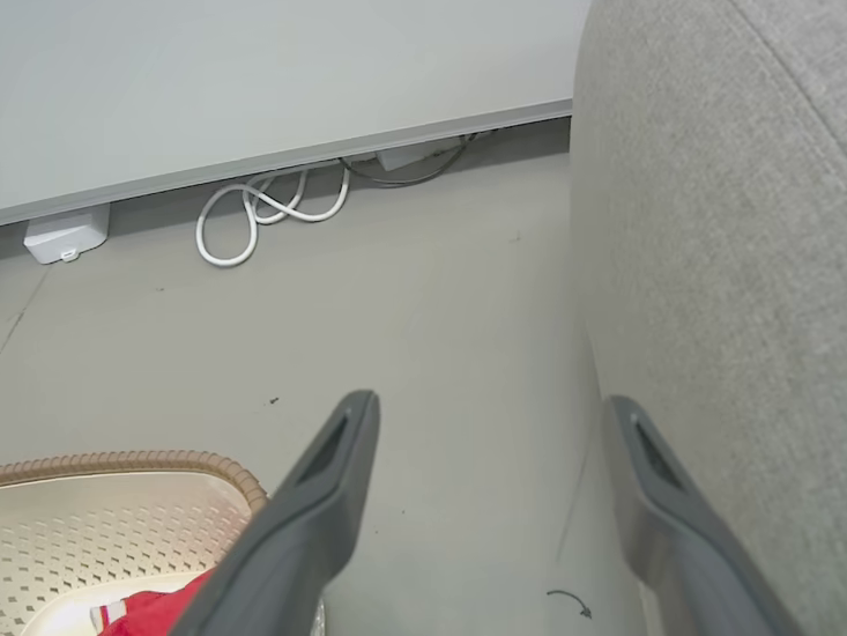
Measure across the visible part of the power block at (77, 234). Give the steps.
Physical size ≈ 10.0 cm
Opposite edges: (25, 245), (107, 228)
Size in pixels = √((107 - 25)² + (245 - 228)²) = 84 px
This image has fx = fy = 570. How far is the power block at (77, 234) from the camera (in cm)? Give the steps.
Depth = focal length × physical size / size in pixels = 570 × 10.0 / 84 = 67.9 cm
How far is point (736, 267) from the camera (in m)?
0.152
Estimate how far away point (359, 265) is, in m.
0.631
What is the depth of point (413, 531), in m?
0.441
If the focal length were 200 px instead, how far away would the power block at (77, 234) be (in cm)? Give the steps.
Depth = focal length × physical size / size in pixels = 200 × 10.0 / 84 = 23.8 cm
